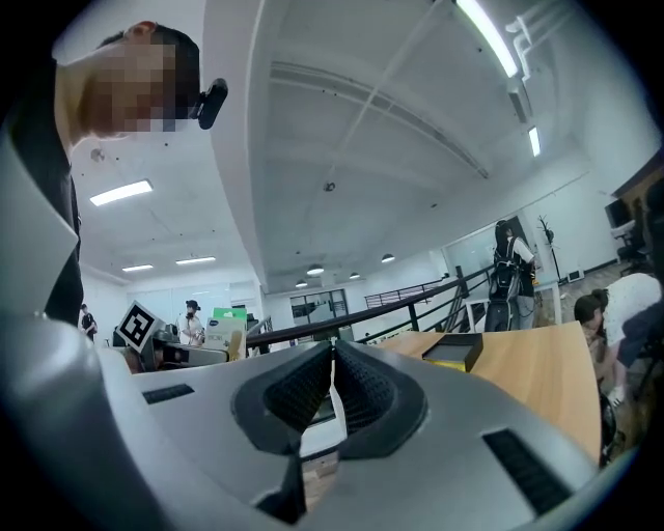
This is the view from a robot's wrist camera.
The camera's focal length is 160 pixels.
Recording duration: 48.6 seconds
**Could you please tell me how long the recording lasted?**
The recording lasted 48.6 seconds.

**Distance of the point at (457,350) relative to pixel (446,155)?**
13.1 ft

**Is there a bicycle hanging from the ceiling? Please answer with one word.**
No

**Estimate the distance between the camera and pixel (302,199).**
11.3 ft

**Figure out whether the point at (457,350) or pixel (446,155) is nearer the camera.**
the point at (457,350)

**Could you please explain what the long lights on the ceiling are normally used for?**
They are normally used to light up a room.

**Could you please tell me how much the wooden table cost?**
I'm sorry, but the photo can't show how much the table cost.

